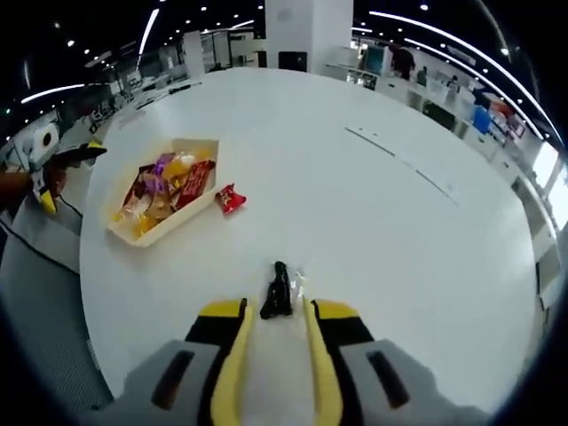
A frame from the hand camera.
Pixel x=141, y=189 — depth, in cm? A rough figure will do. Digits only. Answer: 23
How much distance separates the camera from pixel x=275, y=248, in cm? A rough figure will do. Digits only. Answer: 19
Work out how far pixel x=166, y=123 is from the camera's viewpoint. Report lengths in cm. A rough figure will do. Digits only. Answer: 43
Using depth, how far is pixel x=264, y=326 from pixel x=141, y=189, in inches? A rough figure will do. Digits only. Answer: 10
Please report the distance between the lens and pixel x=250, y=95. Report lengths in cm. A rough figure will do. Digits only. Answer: 53
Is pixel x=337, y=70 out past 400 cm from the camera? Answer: no
